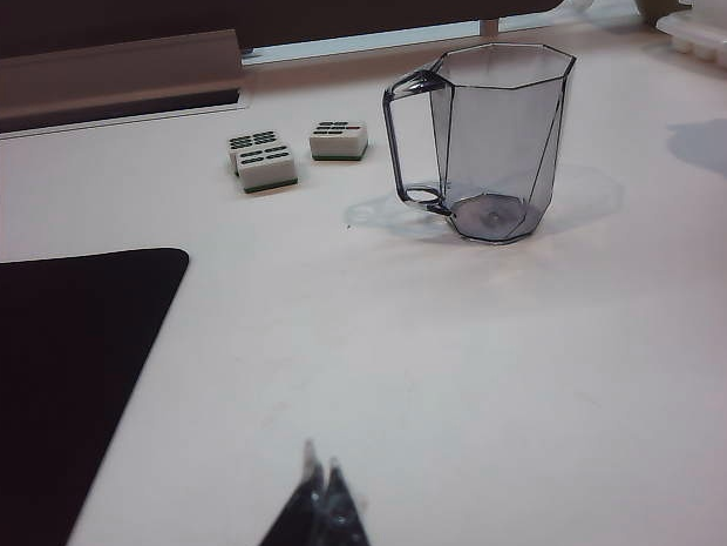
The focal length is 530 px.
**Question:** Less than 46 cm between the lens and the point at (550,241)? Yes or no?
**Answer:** yes

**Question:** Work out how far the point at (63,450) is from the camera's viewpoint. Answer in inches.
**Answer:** 9.8 in

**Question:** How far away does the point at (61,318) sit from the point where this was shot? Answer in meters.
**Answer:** 0.325 m

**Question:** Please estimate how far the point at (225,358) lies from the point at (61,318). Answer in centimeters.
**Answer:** 11.5 cm

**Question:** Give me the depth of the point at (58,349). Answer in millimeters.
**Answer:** 303 mm

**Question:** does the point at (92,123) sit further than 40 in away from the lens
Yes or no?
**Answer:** no

